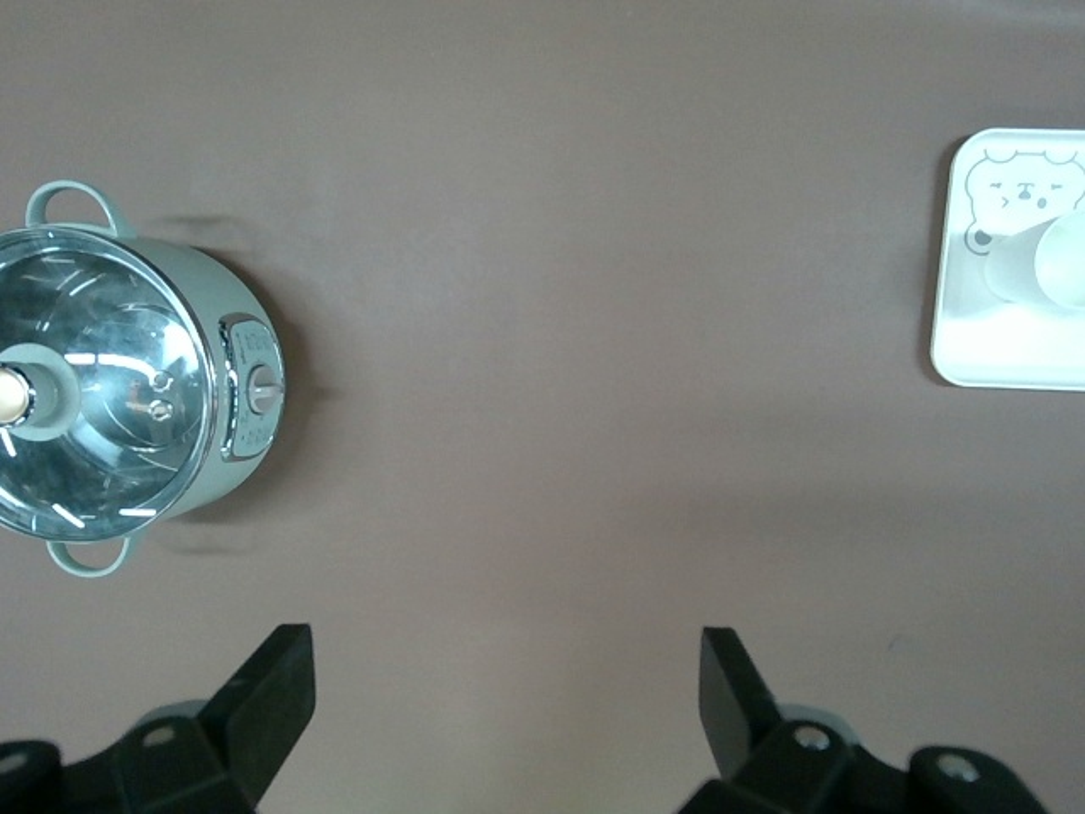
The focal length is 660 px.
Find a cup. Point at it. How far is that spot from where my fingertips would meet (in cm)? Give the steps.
Where the fingertips would meet: pixel (506, 662), depth ≈ 16.4 cm
Cup: pixel (1034, 267), depth ≈ 49.7 cm
Forward = object depth - fingertip depth = 49.7 - 16.4 = 33.3 cm
Right of the fingertips ≈ 38.2 cm
Down from the fingertips ≈ -17.5 cm
Distance = √(forward² + right² + down²) = √(33.3² + 38.2² + (-17.5)²) = 53.6 cm
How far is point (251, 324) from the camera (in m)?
0.542
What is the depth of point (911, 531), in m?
0.610
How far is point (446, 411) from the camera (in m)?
0.616
